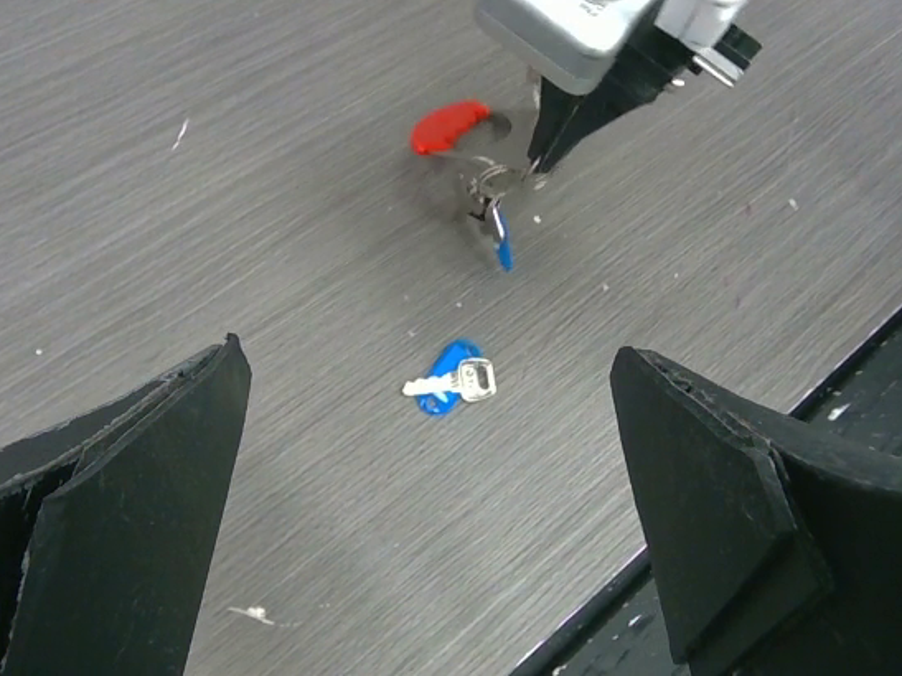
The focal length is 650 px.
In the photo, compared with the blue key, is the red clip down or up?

up

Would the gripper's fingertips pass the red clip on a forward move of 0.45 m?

yep

